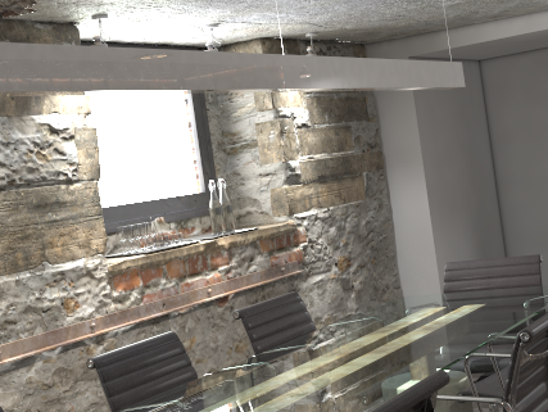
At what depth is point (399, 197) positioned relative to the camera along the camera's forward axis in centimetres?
773

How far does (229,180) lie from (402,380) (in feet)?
11.6

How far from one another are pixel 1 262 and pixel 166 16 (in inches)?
55.2

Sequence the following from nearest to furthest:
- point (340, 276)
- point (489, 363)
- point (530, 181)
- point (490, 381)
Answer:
point (490, 381) < point (489, 363) < point (340, 276) < point (530, 181)

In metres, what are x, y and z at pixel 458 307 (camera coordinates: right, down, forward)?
(0.76, 0.42, 4.67)

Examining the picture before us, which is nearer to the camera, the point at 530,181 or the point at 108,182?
the point at 108,182

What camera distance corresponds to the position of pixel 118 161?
5.96 meters

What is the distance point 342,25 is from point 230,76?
10.6ft

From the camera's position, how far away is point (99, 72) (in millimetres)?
2875

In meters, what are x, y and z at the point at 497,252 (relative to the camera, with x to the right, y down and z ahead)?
(1.72, 0.36, 8.66)

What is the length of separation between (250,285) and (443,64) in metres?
1.84

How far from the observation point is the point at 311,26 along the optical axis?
636 cm

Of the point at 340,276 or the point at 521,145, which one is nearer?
the point at 340,276

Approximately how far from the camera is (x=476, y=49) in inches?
307

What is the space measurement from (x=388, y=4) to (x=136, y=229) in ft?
5.68

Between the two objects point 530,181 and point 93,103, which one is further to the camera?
point 530,181

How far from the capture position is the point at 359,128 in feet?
24.5

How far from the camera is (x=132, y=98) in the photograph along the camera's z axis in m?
6.12

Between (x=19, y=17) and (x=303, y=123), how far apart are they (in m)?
2.36

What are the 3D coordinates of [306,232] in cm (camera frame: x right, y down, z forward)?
(19, 16, 671)

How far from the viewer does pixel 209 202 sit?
6572 millimetres

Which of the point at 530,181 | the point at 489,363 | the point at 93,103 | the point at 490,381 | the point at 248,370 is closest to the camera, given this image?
the point at 248,370

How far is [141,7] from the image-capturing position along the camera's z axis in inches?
195
